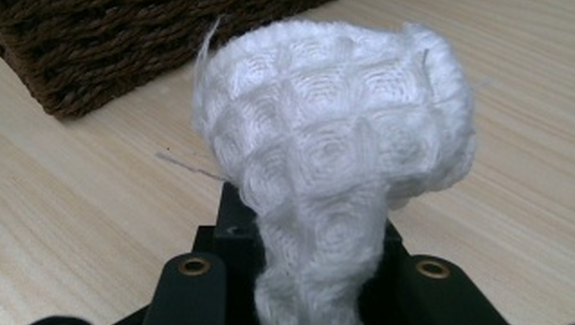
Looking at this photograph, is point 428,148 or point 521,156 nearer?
point 428,148

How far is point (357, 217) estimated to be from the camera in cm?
6.8

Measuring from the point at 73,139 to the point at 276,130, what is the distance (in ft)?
0.451

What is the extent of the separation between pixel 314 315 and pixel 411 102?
4.0cm

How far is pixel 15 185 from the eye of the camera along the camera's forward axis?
0.155 m

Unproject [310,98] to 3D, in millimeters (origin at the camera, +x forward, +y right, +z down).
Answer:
(70, 4, -11)

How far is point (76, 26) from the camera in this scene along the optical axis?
0.485ft

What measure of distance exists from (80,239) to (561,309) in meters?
0.185

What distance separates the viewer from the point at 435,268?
75 mm

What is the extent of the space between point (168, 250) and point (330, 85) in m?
0.106

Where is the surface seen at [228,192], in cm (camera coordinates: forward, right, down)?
(9.0, -1.4, 0.7)

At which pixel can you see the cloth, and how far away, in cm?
(339, 139), 6.7 cm

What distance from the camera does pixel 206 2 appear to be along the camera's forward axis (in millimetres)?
185

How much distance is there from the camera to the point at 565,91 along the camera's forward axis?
22.1 cm

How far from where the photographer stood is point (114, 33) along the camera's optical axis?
0.161 metres

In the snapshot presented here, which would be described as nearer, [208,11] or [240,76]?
[240,76]

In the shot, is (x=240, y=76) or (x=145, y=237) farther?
(x=145, y=237)

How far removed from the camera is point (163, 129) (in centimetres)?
17.9
